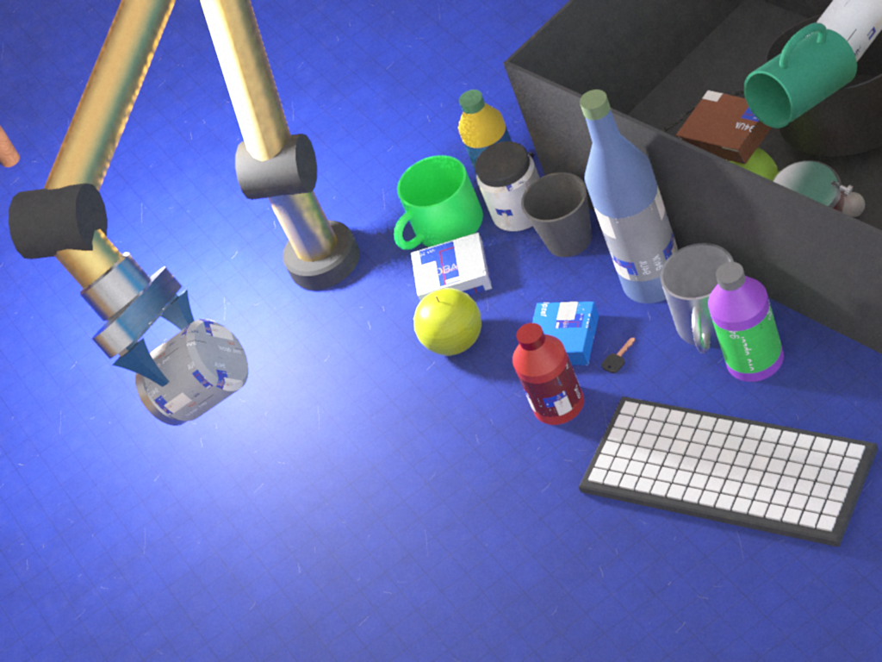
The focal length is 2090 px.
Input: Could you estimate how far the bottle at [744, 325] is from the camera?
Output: 2.28 m
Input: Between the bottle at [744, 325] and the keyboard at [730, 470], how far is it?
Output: 0.16 m
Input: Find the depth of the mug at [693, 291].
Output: 2.45 m
